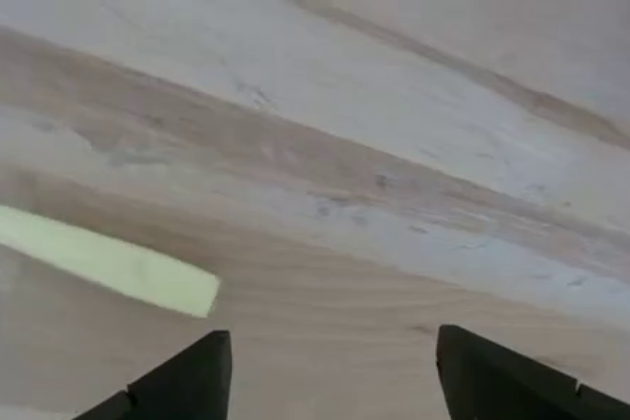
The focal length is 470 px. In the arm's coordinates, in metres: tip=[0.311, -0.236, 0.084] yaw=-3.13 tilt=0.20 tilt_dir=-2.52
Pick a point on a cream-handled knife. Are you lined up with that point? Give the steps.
Cream-handled knife: at (122, 265)
Going straight down, the gripper lands at: (279, 264)
Offset right in the picture ≈ -0.060 m
Offset up in the picture ≈ 0.004 m
Picture right, in the arm's axes = (cos(yaw), sin(yaw)) = (cos(-3.13), sin(-3.13)) = (-1.000, -0.012)
Picture up, in the arm's axes = (-sin(yaw), cos(yaw)) = (0.012, -1.000)
Move = offset right × picture right + offset up × picture up = -0.060 × (-1.000, -0.012) + 0.004 × (0.012, -1.000) = (0.060, -0.003) m
Target = tip + move = (0.311, -0.236) + (0.060, -0.003) = (0.371, -0.239) m
Distance to move = √(0.060² + (-0.003)²) = 0.060 m
Lined up (within 0.02 m)? 0.060 ≥ 0.02, so no
